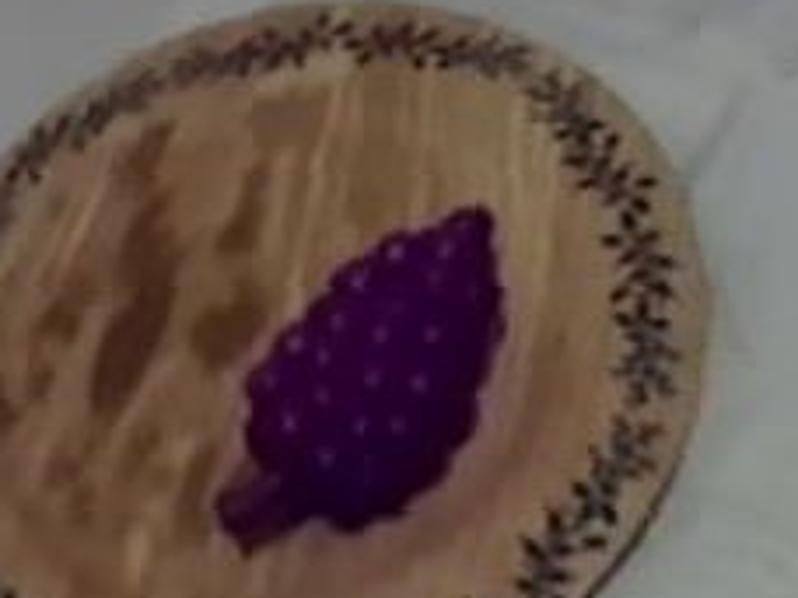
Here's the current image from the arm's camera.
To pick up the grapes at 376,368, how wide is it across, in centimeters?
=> 6.3
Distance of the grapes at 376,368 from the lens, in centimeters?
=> 40.4
